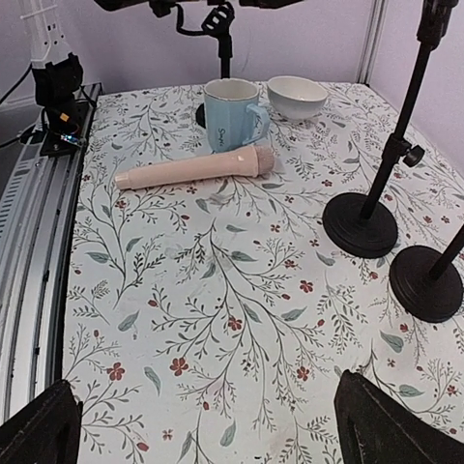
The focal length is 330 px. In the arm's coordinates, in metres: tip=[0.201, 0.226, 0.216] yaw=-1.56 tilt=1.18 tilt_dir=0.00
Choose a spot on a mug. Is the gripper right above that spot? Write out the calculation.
Mug: pixel (233, 110)
Going straight down, the gripper lands at: (204, 448)
Offset right in the picture ≈ 0.046 m
Offset up in the picture ≈ 0.402 m
Picture right, in the arm's axes = (cos(yaw), sin(yaw)) = (cos(-1.56), sin(-1.56)) = (0.011, -1.000)
Picture up, in the arm's axes = (-sin(yaw), cos(yaw)) = (1.000, 0.011)
Move = offset right × picture right + offset up × picture up = 0.046 × (0.011, -1.000) + 0.402 × (1.000, 0.011) = (0.403, -0.042) m
Target = tip + move = (0.201, 0.226) + (0.403, -0.042) = (0.604, 0.184) m
Length of the move = √(0.403² + (-0.042)²) = 0.405 m
Lined up (within 0.02 m)? 0.405 ≥ 0.02, so no
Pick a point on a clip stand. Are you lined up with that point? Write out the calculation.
Clip stand: pixel (358, 222)
Going straight down, the gripper lands at: (204, 448)
Offset right in the picture ≈ 0.206 m
Offset up in the picture ≈ 0.252 m
Picture right, in the arm's axes = (cos(yaw), sin(yaw)) = (cos(-1.56), sin(-1.56)) = (0.011, -1.000)
Picture up, in the arm's axes = (-sin(yaw), cos(yaw)) = (1.000, 0.011)
Move = offset right × picture right + offset up × picture up = 0.206 × (0.011, -1.000) + 0.252 × (1.000, 0.011) = (0.254, -0.203) m
Target = tip + move = (0.201, 0.226) + (0.254, -0.203) = (0.455, 0.023) m
Length of the move = √(0.254² + (-0.203)²) = 0.325 m
Lined up (within 0.02 m)? 0.325 ≥ 0.02, so no
